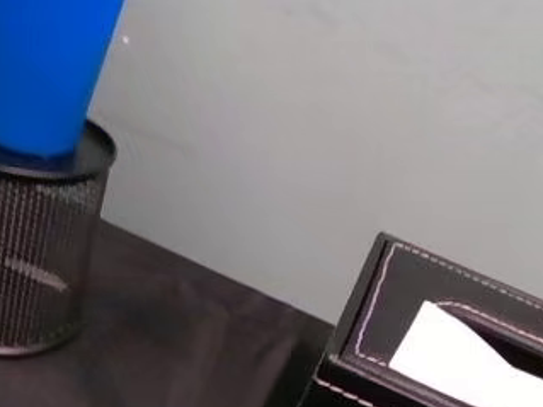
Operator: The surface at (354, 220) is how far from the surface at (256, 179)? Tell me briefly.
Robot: approx 11.5 cm
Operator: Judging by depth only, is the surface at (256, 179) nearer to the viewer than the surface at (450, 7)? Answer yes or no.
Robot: No.
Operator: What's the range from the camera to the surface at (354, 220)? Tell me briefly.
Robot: Around 71.8 cm.
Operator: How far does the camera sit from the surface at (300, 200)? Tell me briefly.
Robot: It's about 72.7 cm away.
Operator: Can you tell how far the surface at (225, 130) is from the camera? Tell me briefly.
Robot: It's 72.3 cm away.
